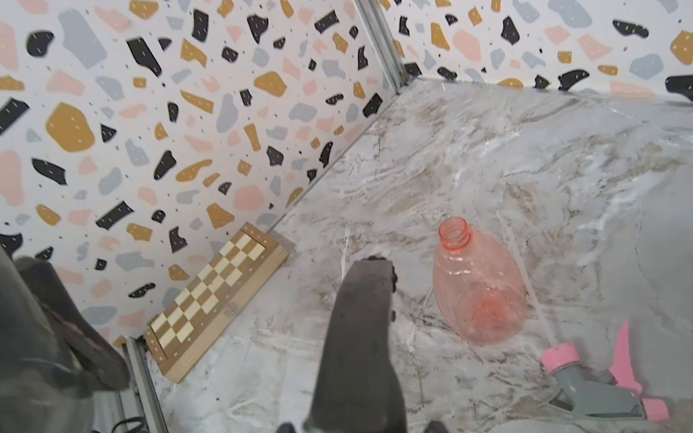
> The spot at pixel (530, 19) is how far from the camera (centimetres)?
57.2 cm
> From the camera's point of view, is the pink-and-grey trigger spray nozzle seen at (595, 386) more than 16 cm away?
yes
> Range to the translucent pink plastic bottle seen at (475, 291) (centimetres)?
35.9 cm
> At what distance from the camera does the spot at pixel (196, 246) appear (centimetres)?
74.8 cm
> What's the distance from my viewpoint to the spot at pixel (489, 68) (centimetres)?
68.8 cm
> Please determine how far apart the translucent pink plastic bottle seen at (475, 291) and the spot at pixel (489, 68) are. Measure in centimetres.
47.2 cm
